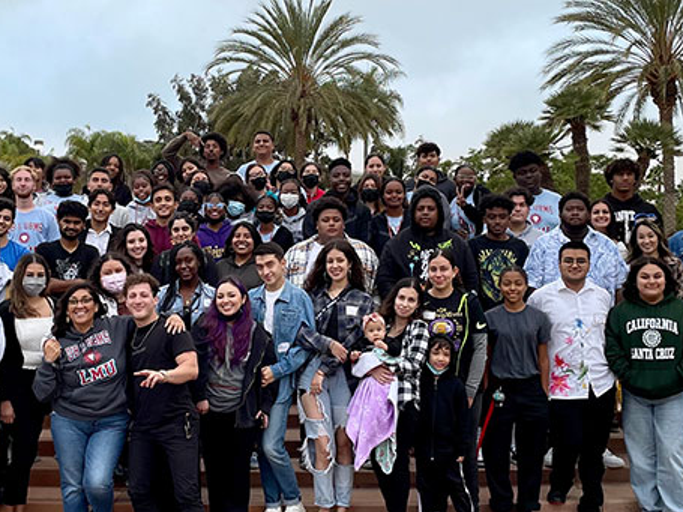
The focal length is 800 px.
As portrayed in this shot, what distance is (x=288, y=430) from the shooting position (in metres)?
7.20

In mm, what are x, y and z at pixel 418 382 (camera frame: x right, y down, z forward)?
(528, 868, 5501)

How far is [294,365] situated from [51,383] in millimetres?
1599

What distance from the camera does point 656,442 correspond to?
5.79 metres

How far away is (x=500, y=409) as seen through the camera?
5.74 metres

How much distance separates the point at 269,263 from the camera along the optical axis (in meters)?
5.69

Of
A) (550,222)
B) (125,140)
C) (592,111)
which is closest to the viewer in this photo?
(550,222)

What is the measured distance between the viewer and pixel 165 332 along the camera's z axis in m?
5.15

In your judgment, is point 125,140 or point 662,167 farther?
point 125,140

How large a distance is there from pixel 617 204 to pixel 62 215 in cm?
491

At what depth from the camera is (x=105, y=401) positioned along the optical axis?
16.8 feet

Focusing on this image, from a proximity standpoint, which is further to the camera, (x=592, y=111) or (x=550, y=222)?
(x=592, y=111)

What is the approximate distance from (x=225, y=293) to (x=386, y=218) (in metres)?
2.63

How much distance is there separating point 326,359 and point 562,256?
193 centimetres

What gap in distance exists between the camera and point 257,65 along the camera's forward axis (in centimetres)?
2141

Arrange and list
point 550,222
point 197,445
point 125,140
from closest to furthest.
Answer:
point 197,445
point 550,222
point 125,140

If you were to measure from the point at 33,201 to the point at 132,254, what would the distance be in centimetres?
235

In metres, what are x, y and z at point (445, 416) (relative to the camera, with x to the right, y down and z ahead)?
(0.71, 1.10, 5.47)

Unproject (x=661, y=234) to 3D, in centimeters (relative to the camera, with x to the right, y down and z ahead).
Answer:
(266, -18, 664)

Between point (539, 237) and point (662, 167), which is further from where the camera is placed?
point (662, 167)

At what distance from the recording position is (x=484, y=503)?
6096 millimetres

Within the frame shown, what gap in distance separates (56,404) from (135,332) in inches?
26.9

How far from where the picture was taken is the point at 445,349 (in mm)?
5450
